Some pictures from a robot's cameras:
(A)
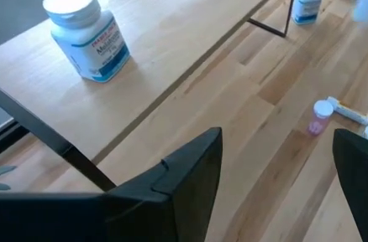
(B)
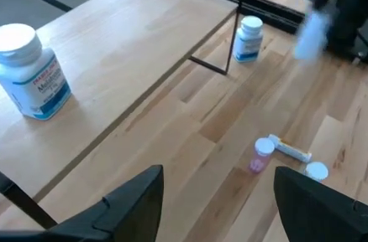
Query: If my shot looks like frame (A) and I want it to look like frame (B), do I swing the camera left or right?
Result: Right.
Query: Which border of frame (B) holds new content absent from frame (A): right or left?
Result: Right.
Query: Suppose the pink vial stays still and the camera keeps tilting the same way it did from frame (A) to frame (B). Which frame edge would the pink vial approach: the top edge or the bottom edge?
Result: The bottom edge.
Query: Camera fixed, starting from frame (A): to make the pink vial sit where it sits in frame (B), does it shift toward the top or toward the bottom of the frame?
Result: Toward the bottom.
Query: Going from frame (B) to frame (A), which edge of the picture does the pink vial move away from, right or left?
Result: Left.
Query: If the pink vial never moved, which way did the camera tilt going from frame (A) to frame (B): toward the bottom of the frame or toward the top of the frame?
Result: Toward the top of the frame.
